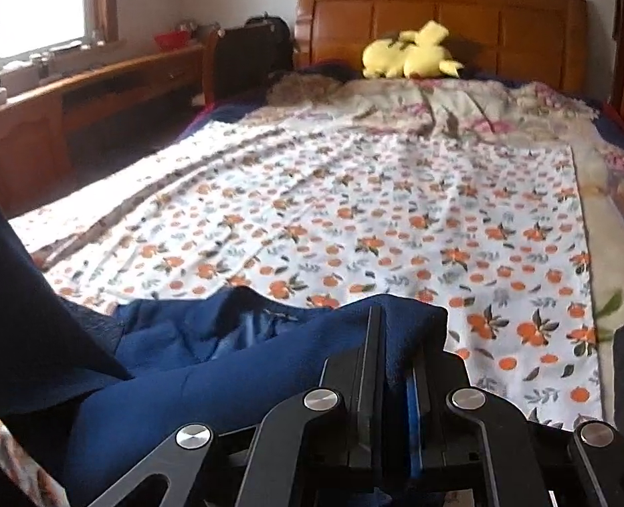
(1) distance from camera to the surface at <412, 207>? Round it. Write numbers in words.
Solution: seventy-six centimetres
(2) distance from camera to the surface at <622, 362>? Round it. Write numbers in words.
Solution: thirty-one centimetres
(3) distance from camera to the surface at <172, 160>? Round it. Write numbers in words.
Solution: one hundred fourteen centimetres
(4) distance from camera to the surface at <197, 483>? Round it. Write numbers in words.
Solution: six centimetres
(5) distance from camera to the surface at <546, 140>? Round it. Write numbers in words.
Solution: one hundred six centimetres
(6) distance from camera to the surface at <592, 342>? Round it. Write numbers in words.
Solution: thirty-nine centimetres
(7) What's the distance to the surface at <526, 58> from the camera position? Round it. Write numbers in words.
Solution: one hundred fifty-seven centimetres
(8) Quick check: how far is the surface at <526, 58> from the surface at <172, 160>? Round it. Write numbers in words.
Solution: one hundred fifty-nine centimetres
